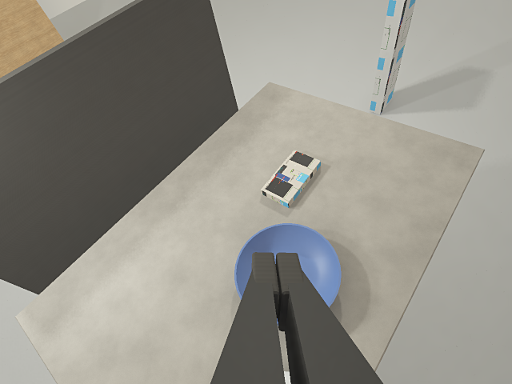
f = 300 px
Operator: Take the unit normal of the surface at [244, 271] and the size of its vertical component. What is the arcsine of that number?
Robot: about 46 deg
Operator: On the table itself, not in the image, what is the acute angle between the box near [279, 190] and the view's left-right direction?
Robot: about 53 deg
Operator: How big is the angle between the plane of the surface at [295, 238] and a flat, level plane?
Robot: about 38 deg
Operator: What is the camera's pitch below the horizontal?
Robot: about 53 deg
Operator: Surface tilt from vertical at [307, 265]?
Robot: about 89 deg
